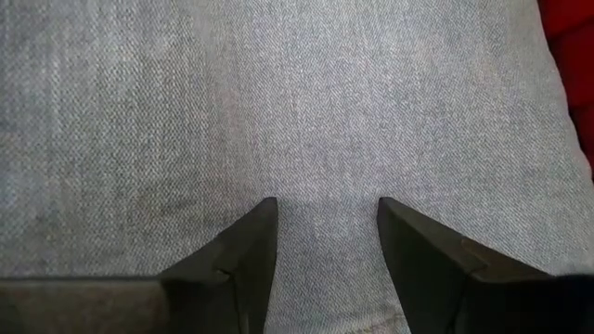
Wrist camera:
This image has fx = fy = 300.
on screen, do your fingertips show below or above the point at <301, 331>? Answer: Above
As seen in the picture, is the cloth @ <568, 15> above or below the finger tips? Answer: Above
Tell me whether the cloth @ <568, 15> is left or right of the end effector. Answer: Right
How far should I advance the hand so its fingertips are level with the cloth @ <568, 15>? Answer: About 5.4 centimeters
